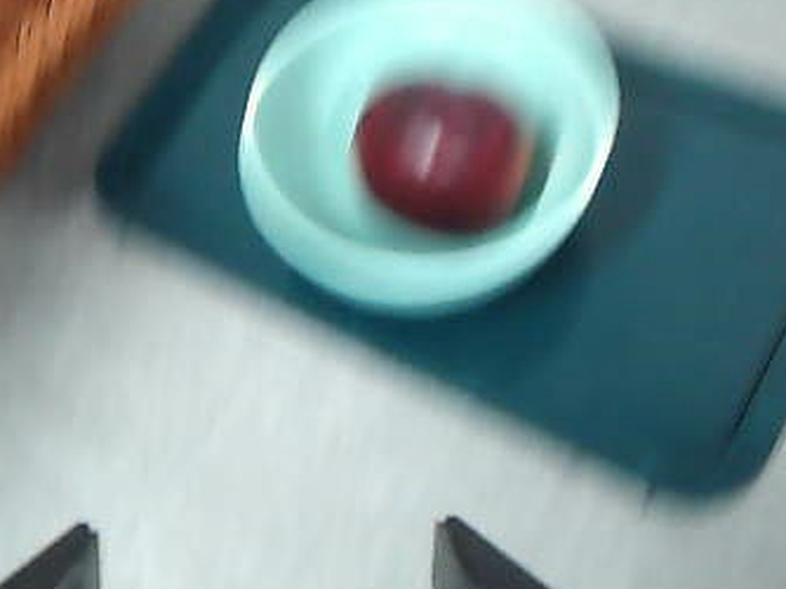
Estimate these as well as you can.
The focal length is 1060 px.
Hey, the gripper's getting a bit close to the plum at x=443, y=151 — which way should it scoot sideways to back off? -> left
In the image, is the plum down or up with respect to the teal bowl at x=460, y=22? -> down
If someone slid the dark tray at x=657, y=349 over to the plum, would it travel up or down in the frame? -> up
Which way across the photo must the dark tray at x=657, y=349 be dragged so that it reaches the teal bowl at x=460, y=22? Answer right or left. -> left
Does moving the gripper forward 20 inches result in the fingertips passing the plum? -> Yes
